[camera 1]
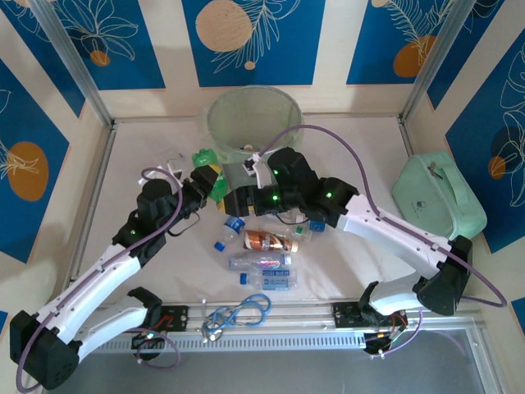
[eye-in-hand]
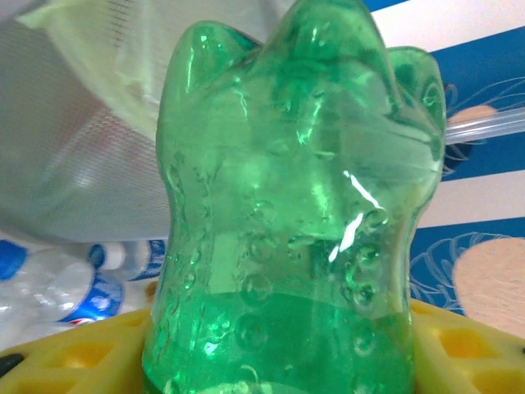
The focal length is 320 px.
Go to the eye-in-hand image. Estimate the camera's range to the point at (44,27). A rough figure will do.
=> ~172 mm
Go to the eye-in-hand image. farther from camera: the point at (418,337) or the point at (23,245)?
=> the point at (23,245)
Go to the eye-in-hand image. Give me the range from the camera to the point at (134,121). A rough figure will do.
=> ~162 mm
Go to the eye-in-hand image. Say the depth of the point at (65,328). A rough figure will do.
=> ~274 mm
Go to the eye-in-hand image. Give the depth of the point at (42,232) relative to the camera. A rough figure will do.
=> ~273 mm
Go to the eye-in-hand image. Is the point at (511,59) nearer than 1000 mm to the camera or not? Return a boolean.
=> true
